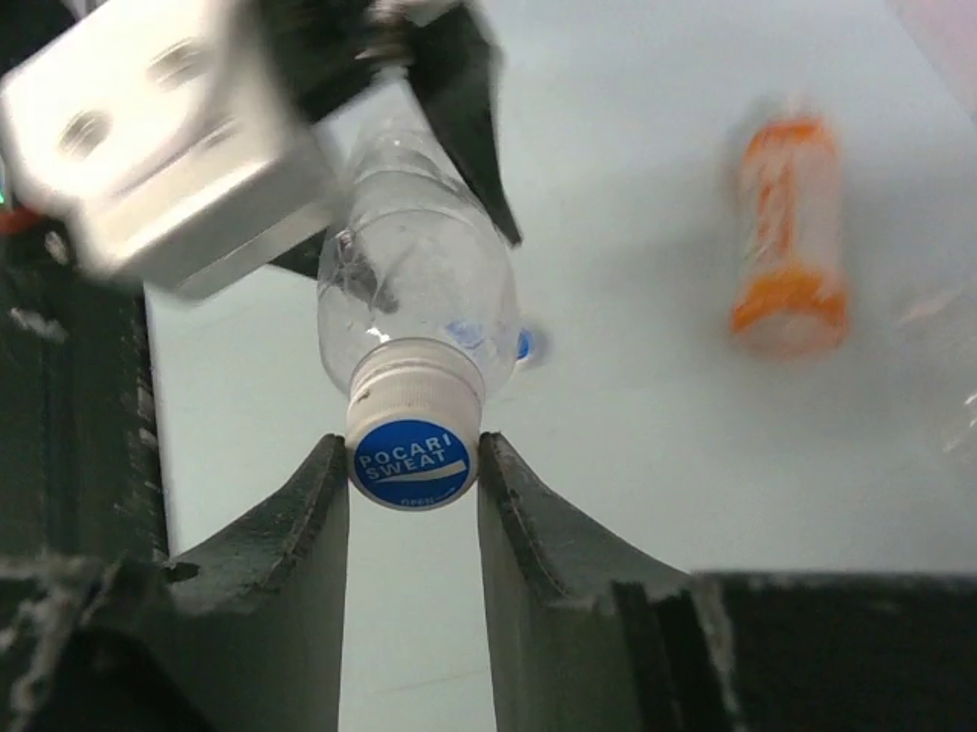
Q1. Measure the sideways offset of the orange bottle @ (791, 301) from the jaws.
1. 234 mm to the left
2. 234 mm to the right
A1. 2. 234 mm to the right

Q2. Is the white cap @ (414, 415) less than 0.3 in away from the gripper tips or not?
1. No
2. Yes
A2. 1. No

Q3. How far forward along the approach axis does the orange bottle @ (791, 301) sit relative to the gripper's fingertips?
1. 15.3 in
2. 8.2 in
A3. 2. 8.2 in

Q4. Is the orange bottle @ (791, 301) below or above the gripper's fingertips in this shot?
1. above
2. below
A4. 1. above

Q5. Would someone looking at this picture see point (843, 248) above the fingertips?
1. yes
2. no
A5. 1. yes

